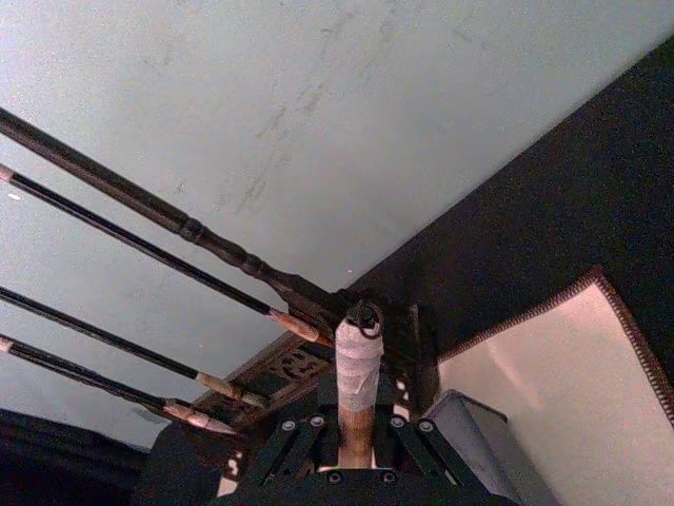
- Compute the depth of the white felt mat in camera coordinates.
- 221 millimetres
